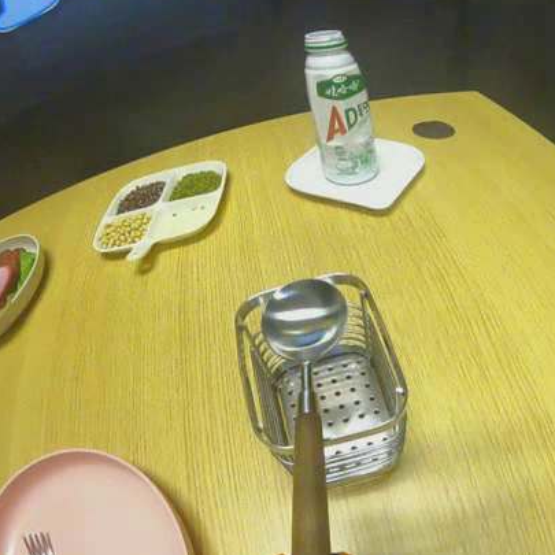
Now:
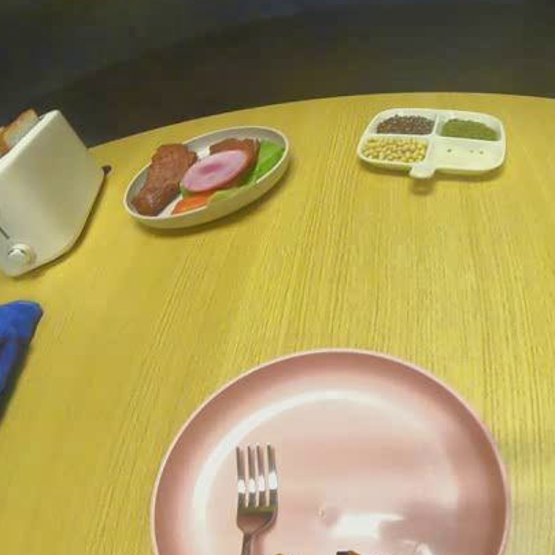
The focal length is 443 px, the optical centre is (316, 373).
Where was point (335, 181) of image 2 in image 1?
[80, 277]
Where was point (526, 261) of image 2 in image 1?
[227, 317]
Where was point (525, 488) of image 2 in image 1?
[232, 539]
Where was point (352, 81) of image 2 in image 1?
[103, 158]
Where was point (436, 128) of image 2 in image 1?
[165, 192]
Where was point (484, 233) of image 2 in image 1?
[191, 299]
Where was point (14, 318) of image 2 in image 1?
out of view
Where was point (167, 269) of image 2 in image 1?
out of view
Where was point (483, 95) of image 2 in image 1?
[224, 136]
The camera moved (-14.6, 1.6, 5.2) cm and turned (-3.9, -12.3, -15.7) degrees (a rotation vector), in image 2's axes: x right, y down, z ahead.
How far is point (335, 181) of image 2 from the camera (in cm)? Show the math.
In image 1: (80, 277)
Lens distortion: too large to triangulate
Depth ≈ 42.2 cm
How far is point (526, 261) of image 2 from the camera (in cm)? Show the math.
In image 1: (227, 317)
Lens distortion: too large to triangulate
Depth ≈ 31.8 cm
